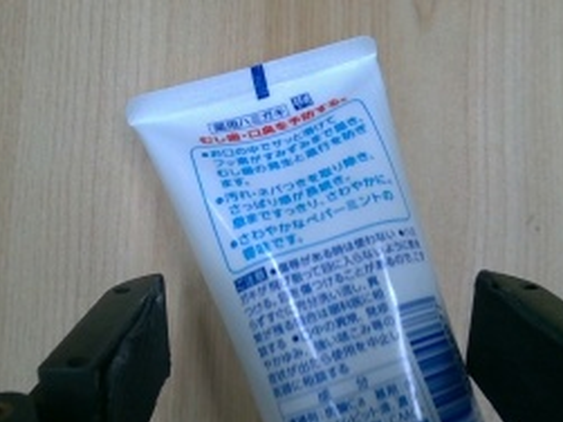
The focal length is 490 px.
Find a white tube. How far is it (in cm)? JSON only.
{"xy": [308, 225], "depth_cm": 9.5}
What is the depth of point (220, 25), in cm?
12.6
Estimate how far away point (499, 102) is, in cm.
12.8
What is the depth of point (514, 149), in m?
0.13
